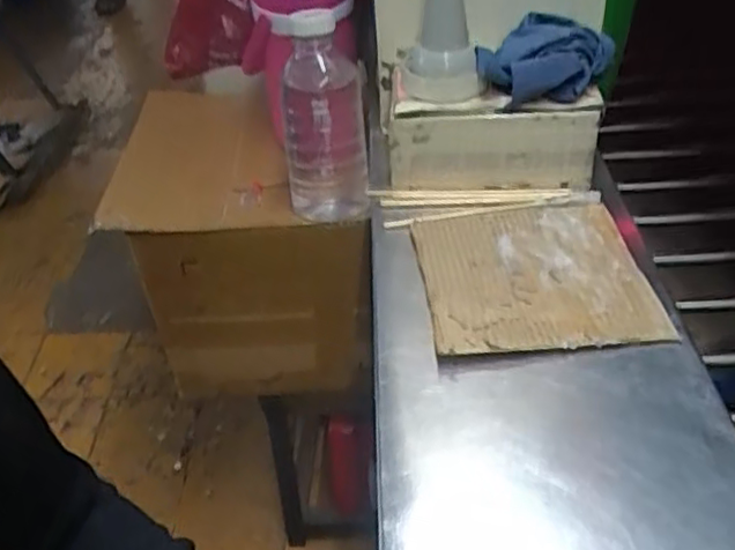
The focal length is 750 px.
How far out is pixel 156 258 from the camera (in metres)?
0.904

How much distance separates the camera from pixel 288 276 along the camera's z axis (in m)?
0.846

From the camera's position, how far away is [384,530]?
0.453 metres

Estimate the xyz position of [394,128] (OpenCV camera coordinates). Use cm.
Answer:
(2.5, -13.5, 69.4)

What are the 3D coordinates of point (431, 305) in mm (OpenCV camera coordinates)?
(51, 24, 593)

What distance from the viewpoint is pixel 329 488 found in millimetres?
1403

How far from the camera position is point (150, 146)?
1.060 m

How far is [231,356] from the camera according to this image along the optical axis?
1011 millimetres

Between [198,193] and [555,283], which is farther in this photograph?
[198,193]

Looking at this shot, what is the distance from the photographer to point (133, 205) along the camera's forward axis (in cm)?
101.5

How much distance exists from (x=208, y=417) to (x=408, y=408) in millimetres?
1115

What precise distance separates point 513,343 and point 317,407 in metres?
0.617

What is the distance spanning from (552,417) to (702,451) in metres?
0.095

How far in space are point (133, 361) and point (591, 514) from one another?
145.1 cm

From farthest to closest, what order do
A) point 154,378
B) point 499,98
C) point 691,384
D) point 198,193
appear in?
point 154,378, point 198,193, point 499,98, point 691,384

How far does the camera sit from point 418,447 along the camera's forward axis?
50.5 cm

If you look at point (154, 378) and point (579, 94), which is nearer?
point (579, 94)

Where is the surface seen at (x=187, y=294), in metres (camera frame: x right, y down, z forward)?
(-0.219, 0.023, 0.914)

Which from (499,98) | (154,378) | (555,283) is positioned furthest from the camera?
(154,378)

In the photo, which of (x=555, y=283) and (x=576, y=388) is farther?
(x=555, y=283)

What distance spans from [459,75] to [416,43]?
6.8cm

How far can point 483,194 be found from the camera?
72.1cm

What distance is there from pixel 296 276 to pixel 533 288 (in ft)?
1.058
